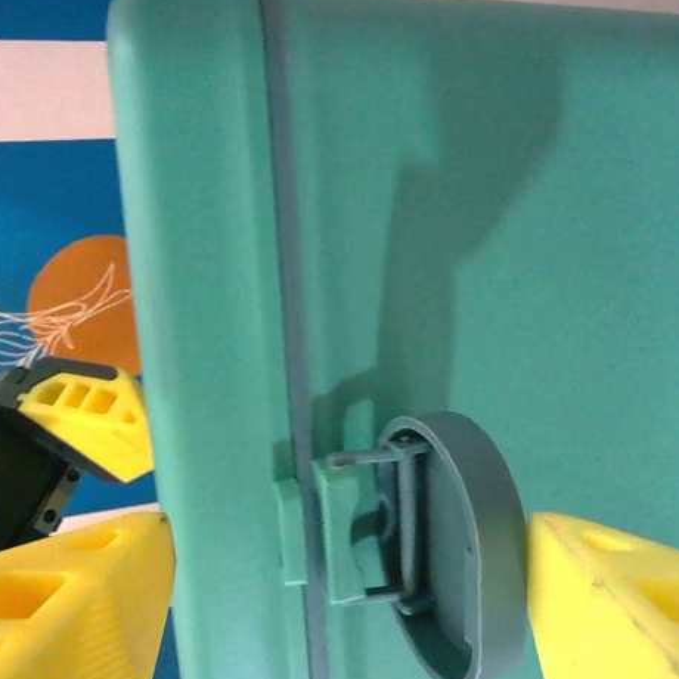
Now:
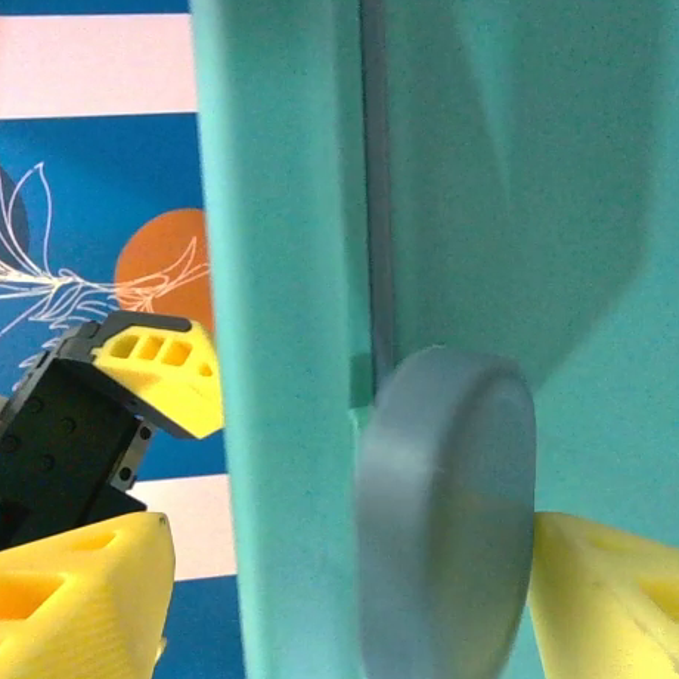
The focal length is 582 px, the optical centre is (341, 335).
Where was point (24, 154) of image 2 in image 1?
out of view
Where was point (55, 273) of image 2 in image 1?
out of view
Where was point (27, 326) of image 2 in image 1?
out of view
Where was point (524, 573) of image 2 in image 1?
moved
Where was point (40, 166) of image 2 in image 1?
out of view
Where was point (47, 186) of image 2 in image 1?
out of view
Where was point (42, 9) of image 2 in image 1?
out of view
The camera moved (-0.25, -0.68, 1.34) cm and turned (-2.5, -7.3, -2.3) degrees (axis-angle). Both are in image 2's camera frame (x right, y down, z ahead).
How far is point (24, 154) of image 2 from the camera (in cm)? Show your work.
Match in image 1: out of view, so can't triangulate
Estimated depth: about 62.9 cm
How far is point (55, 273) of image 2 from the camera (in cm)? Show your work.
Match in image 1: out of view, so can't triangulate
Estimated depth: about 64.3 cm
